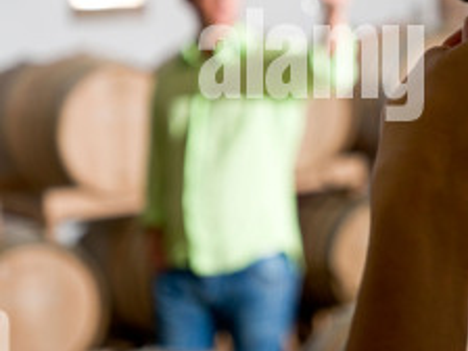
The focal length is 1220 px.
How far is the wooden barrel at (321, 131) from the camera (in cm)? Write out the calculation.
Edge pixels: (320, 98), (304, 173)
Real span ≈ 28.0 cm
Apparent span = √((320 - 304)² + (173 - 98)²) = 77 px
Depth = focal length · real span / apparent span = 1220 · 28.0 / 77 = 443.6 cm
